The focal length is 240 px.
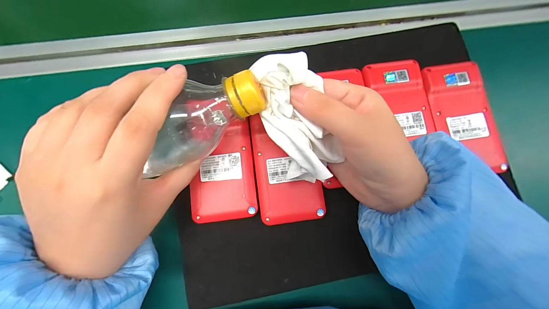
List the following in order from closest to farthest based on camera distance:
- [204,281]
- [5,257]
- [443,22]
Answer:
[5,257], [204,281], [443,22]

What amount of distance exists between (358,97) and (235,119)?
11.8cm

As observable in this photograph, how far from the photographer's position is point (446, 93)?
0.245 metres

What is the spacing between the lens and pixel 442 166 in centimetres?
16.7

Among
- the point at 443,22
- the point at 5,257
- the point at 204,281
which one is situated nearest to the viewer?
the point at 5,257

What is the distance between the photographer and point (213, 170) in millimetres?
227

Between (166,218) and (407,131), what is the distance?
251 millimetres

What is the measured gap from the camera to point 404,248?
156 millimetres

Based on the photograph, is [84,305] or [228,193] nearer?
[84,305]

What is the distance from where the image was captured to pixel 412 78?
24.4cm

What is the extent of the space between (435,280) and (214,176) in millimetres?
190

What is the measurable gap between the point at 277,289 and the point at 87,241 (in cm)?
15.9

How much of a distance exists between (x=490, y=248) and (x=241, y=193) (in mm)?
195

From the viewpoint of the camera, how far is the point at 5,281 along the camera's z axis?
12.7 centimetres

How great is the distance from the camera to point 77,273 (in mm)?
154

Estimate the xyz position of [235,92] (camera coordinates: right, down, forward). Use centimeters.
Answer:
(-2.5, -4.0, 15.5)

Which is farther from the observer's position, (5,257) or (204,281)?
(204,281)

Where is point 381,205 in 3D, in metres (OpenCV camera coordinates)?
(0.083, 0.040, 0.186)

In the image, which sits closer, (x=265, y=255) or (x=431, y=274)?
(x=431, y=274)

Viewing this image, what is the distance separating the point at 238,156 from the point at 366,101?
0.122 metres

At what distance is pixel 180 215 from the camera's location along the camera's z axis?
0.231 metres

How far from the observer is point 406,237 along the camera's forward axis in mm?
155

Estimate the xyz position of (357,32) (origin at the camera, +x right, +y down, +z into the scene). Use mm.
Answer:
(100, -147, 288)
